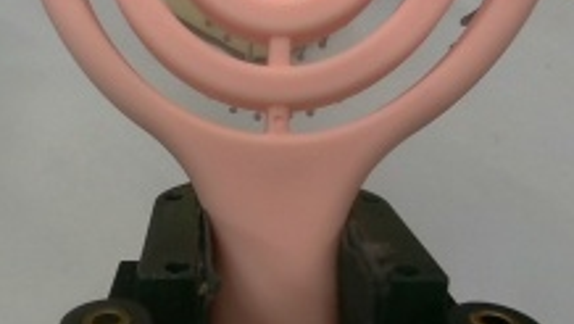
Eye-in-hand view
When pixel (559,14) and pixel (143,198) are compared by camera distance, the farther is pixel (559,14).
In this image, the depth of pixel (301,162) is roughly 0.074 m.
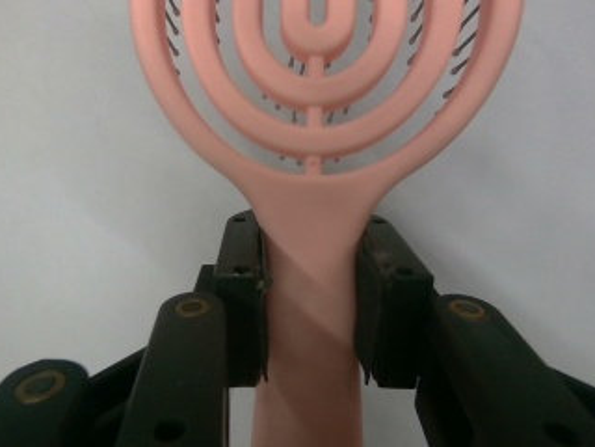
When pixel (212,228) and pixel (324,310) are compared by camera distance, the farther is pixel (212,228).
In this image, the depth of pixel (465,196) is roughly 0.163 m.
